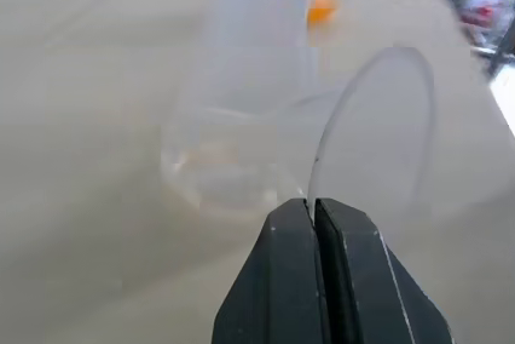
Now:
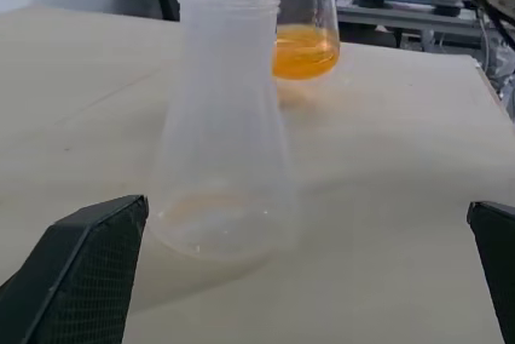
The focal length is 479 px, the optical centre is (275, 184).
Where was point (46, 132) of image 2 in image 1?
[27, 55]
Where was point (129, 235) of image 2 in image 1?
on the gripper
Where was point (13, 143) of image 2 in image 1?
out of view
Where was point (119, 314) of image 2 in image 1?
on the gripper
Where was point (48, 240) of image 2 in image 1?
on the gripper
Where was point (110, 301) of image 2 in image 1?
on the gripper
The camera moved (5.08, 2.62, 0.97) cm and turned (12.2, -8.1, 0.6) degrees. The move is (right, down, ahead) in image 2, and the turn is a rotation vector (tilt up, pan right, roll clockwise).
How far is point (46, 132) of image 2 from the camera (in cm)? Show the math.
Match in image 1: (27, 55)
Lens distortion: small
Corrected for the turn = (27, 55) rotated by (-12.2, 8.1, -0.6) degrees = (113, 166)
Shift in x = 113 - 46 = 67 px
Pixels from centre = 113 - 275 = -162 px
Depth = (focal length * move right - pixels from centre * move ahead) / shift = (479 * 5.08 - (-162) * 0.97) / 67 = (2433.32 - (-157.14)) / 67 = 2590.46 / 67 = 38.7 cm
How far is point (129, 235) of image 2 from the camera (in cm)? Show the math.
Match in image 1: it moves with the camera, so can't triangulate
Depth by eye: about 9.2 cm
